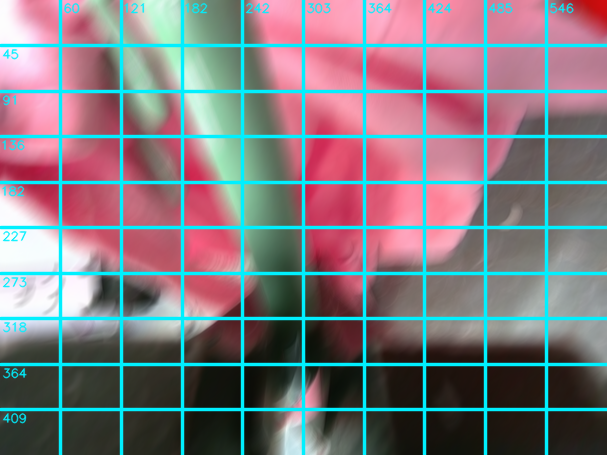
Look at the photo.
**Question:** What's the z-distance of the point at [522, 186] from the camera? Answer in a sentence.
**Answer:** The estimated depth of the point at [522, 186] from the camera is 0.228 m.

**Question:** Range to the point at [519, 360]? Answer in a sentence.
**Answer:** The image puts the point at [519, 360] at a depth of 0.033 m.

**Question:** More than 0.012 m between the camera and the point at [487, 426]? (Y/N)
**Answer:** Y

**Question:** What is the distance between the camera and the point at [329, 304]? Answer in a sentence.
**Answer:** The z-distance from the camera to the point at [329, 304] is 0.099 m.

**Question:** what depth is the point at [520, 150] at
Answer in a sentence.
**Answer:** The camera is separated from the point at [520, 150] by 0.228 m.

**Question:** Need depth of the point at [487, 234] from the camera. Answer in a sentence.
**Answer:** Seen from the camera, the point at [487, 234] lies at a depth of 0.245 m.

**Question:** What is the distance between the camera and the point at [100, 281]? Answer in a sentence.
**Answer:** The point at [100, 281] appears at a camera distance of 0.453 m.

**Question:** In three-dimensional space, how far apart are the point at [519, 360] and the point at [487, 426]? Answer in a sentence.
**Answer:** Going straight from the point at [519, 360] to the point at [487, 426] covers 0.007 m.

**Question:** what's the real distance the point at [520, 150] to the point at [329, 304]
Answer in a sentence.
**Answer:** The distance of the point at [520, 150] from the point at [329, 304] is about 0.195 m.

